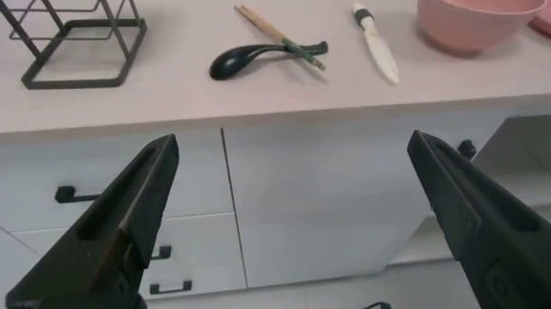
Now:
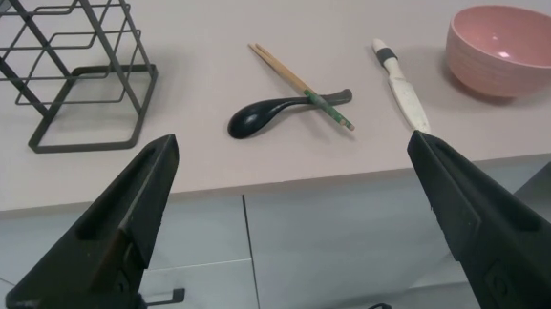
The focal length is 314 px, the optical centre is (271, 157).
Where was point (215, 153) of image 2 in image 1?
[196, 91]
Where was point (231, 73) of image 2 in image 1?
[216, 29]
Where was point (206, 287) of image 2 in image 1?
[193, 246]
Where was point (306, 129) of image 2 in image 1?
[282, 73]
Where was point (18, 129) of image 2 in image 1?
[12, 70]
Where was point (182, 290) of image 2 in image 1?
[169, 248]
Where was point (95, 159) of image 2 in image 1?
[84, 95]
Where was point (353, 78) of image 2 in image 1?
[331, 34]
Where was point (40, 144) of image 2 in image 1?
[33, 80]
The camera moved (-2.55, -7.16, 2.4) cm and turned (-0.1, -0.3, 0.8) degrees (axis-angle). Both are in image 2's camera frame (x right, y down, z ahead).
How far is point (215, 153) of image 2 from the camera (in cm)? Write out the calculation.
Match in image 1: (196, 91)
Lens distortion: small
Corrected for the turn = (196, 91) rotated by (0.1, 0.3, -0.8) degrees = (197, 92)
Parallax in y = 92 - 153 = -61 px
Pixels from centre = 92 - 157 = -65 px
Depth = (focal length * move down - pixels from centre * move ahead) / parallax = (314 * (-7.16) - (-65) * 2.4) / (-61) = (-2248.24 - (-156)) / (-61) = -2092.24 / (-61) = 34.3 cm
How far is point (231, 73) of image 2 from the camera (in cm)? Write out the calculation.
Match in image 1: (216, 29)
Lens distortion: small
Corrected for the turn = (216, 29) rotated by (0.1, 0.3, -0.8) degrees = (216, 29)
Parallax in y = 29 - 73 = -44 px
Pixels from centre = 29 - 157 = -128 px
Depth = (focal length * move down - pixels from centre * move ahead) / parallax = (314 * (-7.16) - (-128) * 2.4) / (-44) = (-2248.24 - (-307.2)) / (-44) = -1941.04 / (-44) = 44.1 cm
